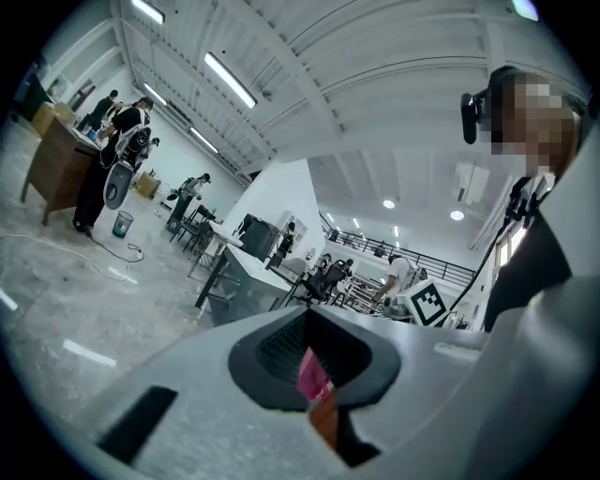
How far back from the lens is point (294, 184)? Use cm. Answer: 442.5 cm.
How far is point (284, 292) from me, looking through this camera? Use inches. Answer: 43.3 in.
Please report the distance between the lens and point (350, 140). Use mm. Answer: 1726 mm.
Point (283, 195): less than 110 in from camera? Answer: No.
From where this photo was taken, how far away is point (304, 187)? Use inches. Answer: 187.9 in.
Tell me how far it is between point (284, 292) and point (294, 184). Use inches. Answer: 156.6 in.
